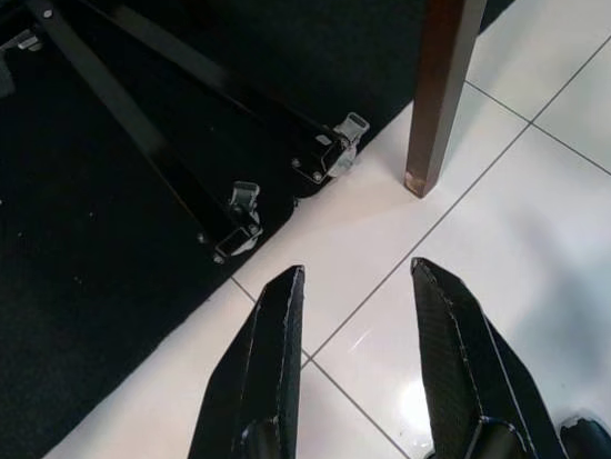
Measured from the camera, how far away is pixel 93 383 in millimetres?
714

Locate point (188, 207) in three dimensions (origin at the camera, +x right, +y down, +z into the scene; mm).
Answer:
(-170, -32, 655)

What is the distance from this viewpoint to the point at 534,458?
61 millimetres

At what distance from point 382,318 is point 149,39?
60.4 cm

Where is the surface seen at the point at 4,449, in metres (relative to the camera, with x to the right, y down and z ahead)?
(-0.454, 0.333, 0.698)

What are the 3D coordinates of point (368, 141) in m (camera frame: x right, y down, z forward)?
(0.112, -0.157, 0.799)

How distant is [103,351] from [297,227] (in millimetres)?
368

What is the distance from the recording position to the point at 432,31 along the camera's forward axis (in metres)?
0.429

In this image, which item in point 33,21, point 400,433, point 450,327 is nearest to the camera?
point 450,327

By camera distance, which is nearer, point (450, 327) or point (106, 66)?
point (450, 327)

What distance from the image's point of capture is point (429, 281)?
0.101 m

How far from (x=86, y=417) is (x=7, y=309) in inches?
9.40

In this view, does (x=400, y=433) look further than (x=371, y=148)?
No

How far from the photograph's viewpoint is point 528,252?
69.6 cm

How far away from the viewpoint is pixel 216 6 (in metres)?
0.947

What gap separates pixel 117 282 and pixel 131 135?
247 millimetres

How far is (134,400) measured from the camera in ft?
2.308

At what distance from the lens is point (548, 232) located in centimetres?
70.3

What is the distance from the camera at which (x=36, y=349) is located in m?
0.745

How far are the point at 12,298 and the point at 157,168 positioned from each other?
360 millimetres

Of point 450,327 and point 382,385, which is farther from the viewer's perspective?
point 382,385

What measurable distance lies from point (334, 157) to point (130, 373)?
0.465 metres

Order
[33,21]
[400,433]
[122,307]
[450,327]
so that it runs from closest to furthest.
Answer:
[450,327]
[400,433]
[122,307]
[33,21]
